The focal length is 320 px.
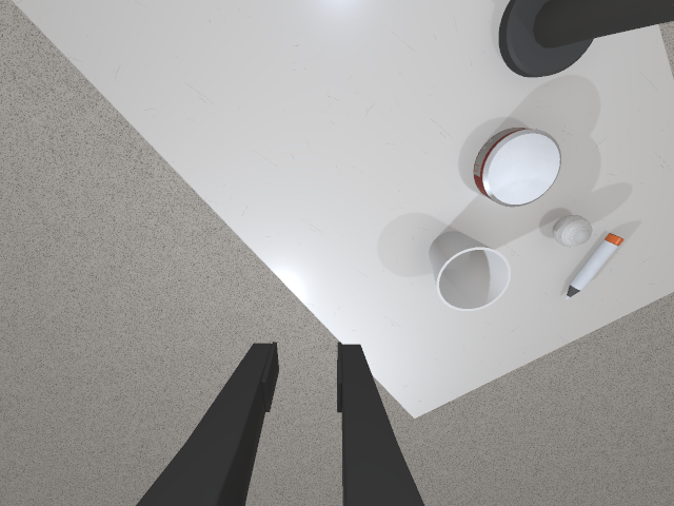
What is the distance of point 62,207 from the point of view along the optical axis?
128.8 cm

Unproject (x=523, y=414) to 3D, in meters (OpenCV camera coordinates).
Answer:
(1.069, 0.924, 1.817)

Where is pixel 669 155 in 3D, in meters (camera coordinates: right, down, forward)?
(0.394, -0.116, 0.377)

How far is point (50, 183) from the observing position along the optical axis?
4.095 ft

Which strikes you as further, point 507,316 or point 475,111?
point 507,316

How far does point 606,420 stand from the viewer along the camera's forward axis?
6.031ft

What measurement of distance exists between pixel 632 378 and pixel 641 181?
1.94m

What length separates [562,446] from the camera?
76.23 inches

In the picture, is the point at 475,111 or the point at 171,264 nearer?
the point at 475,111

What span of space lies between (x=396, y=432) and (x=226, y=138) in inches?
78.06

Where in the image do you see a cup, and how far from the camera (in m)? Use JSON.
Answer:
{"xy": [468, 271], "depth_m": 0.419}

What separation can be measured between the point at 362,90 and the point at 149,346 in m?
1.71

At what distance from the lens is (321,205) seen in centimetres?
40.1

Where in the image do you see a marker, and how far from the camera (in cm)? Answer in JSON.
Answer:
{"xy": [594, 264], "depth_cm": 42.1}

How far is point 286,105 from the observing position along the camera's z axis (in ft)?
1.16

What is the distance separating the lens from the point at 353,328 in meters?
0.48

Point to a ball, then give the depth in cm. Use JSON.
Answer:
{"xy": [572, 231], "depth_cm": 37.9}

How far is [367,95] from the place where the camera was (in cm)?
34.8

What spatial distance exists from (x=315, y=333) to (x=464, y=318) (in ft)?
3.83

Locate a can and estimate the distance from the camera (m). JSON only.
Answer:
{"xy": [517, 166], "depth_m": 0.347}

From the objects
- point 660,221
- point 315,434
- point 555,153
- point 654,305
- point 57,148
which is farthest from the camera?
point 315,434
